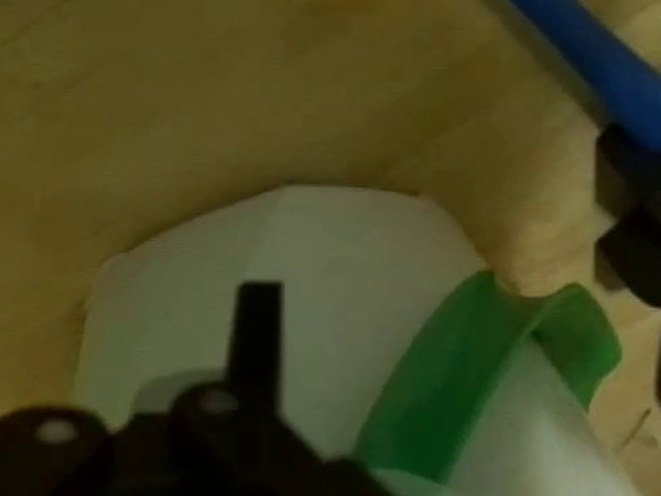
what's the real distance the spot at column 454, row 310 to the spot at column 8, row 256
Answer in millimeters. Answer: About 163 mm.
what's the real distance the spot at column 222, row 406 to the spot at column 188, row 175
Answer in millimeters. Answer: About 221 mm.
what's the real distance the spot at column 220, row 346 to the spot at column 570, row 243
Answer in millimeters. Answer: About 168 mm.
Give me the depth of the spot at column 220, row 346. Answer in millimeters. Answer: About 279 mm.
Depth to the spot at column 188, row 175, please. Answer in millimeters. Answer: About 334 mm.
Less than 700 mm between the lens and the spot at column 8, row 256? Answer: Yes.
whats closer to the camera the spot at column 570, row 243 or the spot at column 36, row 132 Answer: The spot at column 36, row 132.
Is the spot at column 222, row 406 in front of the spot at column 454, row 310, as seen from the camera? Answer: Yes.
